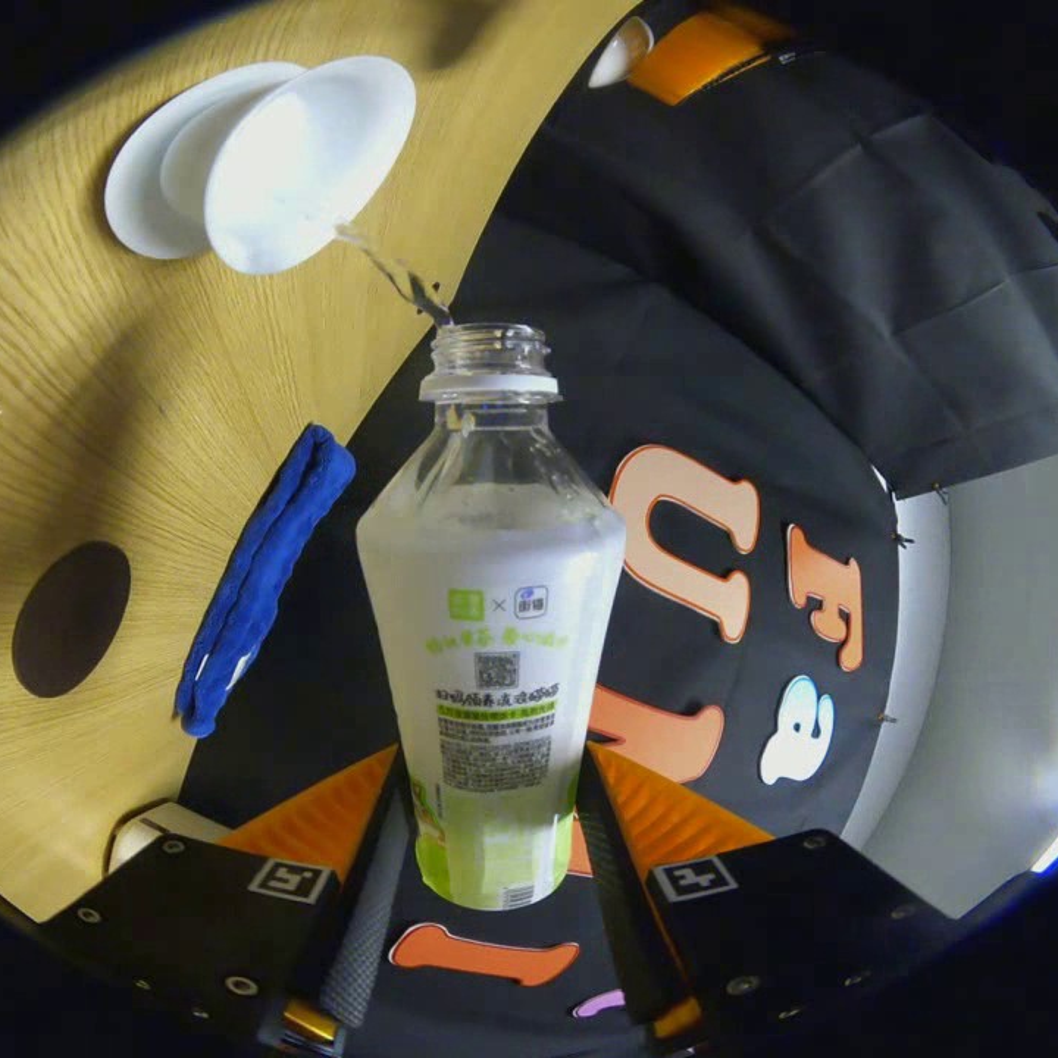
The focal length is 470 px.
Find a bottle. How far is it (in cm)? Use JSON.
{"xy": [488, 534], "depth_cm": 6.2}
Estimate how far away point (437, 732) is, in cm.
7.6
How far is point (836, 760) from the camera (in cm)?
51.0
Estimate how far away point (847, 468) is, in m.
0.68
